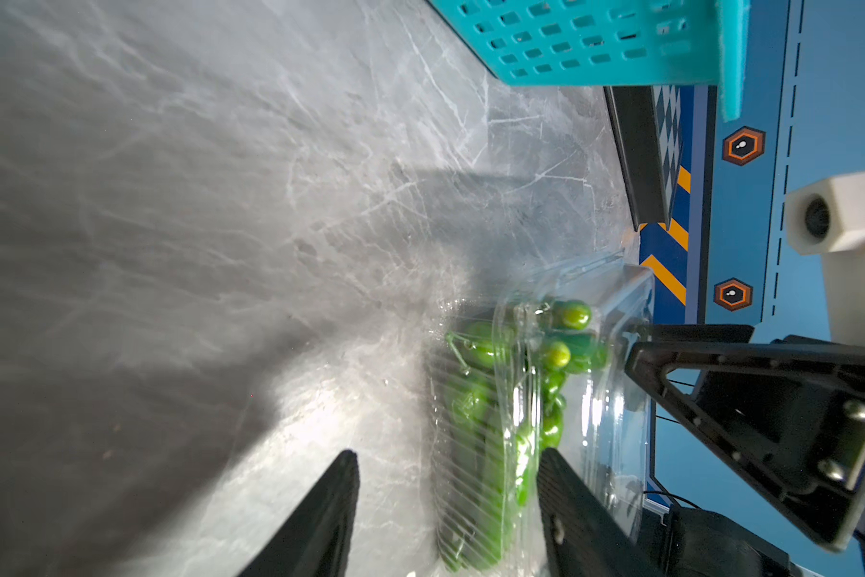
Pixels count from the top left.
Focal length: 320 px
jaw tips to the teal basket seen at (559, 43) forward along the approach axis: 10 cm.
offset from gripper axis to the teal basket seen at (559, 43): Right 4 cm and up 11 cm.
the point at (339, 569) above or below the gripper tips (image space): Below.
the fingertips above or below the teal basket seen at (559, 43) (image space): Below.
